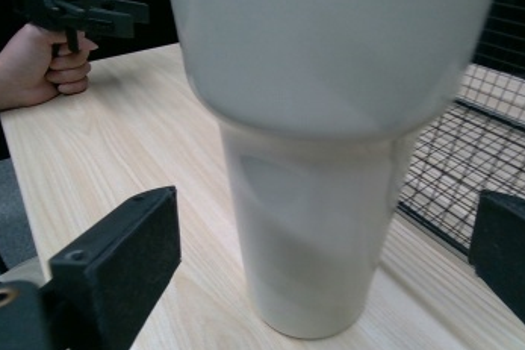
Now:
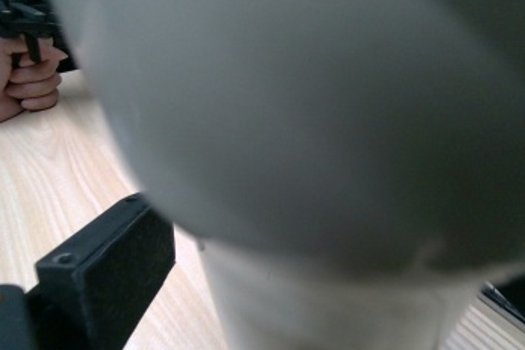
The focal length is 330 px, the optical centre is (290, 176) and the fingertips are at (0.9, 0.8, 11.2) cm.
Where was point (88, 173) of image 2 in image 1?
[119, 145]
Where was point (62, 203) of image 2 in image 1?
[101, 168]
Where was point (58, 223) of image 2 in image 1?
[99, 183]
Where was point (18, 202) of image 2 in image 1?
[66, 167]
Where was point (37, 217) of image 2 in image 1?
[82, 178]
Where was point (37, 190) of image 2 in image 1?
[79, 158]
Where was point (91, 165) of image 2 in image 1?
[121, 139]
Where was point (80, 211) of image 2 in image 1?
[116, 174]
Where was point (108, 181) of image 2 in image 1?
[136, 152]
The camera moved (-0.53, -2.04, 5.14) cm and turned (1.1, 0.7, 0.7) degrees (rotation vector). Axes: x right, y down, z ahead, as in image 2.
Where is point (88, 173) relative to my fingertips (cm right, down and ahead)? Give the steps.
Same point in image 1: (119, 145)
Lens distortion: small
With the camera's turn undone = (119, 145) rotated by (-1.1, -0.7, -0.7) degrees = (114, 153)
Disparity in x = 114 - 88 = 26 px
Pixels from centre = 114 - 290 = -176 px
Depth = (focal length · move right - pixels from centre · move ahead) / disparity = (330 · (-0.53) - (-176) · 5.14) / 26 = (-174.9 - (-904.64)) / 26 = 729.74 / 26 = 28.1 cm
Right of the camera ≈ -17.4 cm
Down from the camera ≈ -0.3 cm
Offset = (right, down, depth) - fingertips = (-17.4, -0.3, 28.1) - (0.9, 0.8, 11.2) = (-18.3, -1.1, 16.9) cm
Between the fingers? no
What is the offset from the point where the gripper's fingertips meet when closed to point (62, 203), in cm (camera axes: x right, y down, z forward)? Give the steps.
Same point in image 1: (101, 168)
Lens distortion: small
With the camera's turn undone = (101, 168) rotated by (-1.1, -0.7, -0.7) degrees = (96, 177)
Disparity in x = 96 - 62 = 34 px
Pixels from centre = 96 - 290 = -194 px
Depth = (focal length · move right - pixels from centre · move ahead) / disparity = (330 · (-0.53) - (-194) · 5.14) / 34 = (-174.9 - (-997.16)) / 34 = 822.26 / 34 = 24.2 cm
Right of the camera ≈ -16.9 cm
Down from the camera ≈ 2.0 cm
Offset = (right, down, depth) - fingertips = (-16.9, 2.0, 24.2) - (0.9, 0.8, 11.2) = (-17.8, 1.2, 13.0) cm
Between the fingers? no
